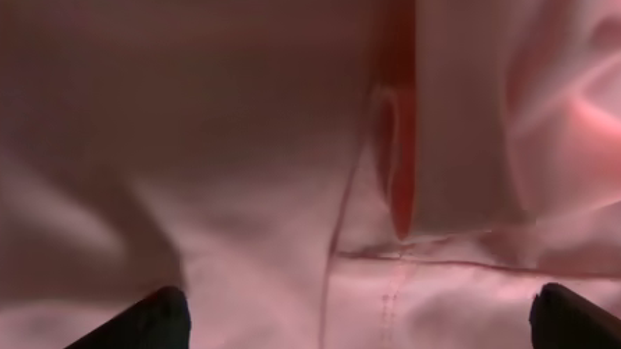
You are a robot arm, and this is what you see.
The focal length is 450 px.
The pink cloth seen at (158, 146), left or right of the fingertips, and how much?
Left 3.9 centimeters
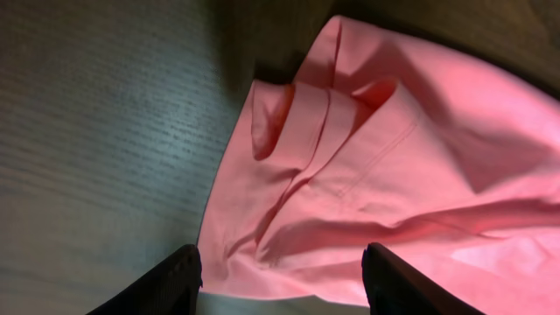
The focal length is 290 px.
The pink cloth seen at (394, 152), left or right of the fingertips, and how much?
Right 5.6 centimeters
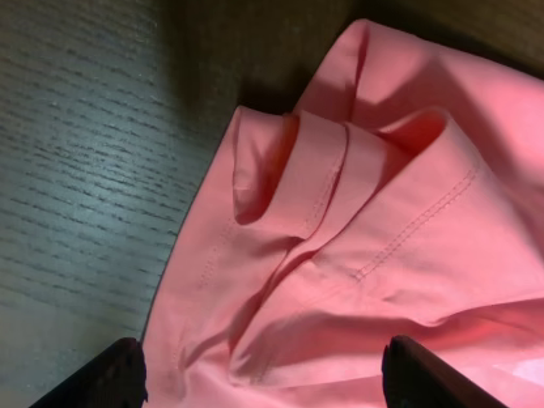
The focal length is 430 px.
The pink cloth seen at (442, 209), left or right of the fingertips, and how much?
Right 6.2 centimeters
